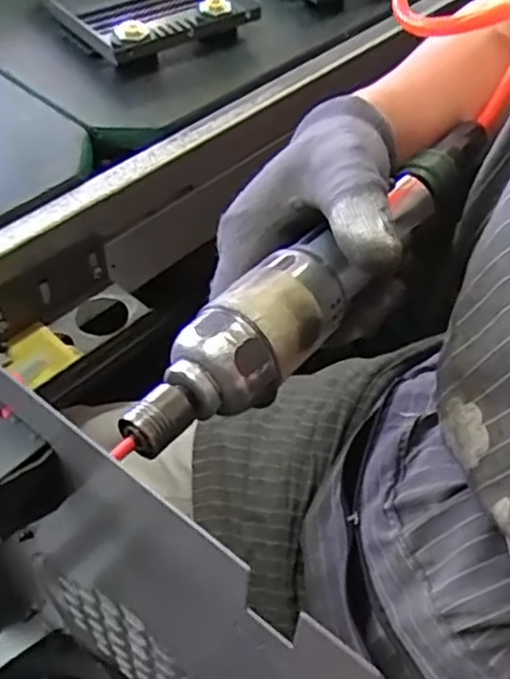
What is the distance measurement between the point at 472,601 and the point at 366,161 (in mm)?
209

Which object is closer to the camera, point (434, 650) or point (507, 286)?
point (507, 286)

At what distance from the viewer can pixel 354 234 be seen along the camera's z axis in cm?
25.4

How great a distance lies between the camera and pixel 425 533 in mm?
346

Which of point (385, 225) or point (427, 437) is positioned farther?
point (427, 437)

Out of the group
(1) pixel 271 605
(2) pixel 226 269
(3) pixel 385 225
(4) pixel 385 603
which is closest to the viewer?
(3) pixel 385 225

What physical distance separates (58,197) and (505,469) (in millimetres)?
359

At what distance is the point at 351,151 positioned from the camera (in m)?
0.276

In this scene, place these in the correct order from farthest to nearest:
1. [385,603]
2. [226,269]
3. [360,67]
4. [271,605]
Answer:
1. [360,67]
2. [271,605]
3. [385,603]
4. [226,269]

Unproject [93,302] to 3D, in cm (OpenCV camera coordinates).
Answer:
(-12.7, -2.9, 53.9)

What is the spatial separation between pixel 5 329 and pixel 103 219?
10.7cm

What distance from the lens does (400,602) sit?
346mm

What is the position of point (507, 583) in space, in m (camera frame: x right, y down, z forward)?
(0.119, 0.115, 0.318)

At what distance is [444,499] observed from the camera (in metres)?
0.348

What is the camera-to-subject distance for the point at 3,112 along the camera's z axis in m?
0.554

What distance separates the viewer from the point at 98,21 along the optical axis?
0.635m

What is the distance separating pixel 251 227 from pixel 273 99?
1.096 feet

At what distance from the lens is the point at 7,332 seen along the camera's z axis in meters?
0.490

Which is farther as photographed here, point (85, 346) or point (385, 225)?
point (85, 346)

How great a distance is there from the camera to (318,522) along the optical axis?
445 mm

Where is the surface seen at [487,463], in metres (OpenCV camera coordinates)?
(0.095, 0.051, 0.276)

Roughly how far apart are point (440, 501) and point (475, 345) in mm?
103

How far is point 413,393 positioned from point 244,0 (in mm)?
422
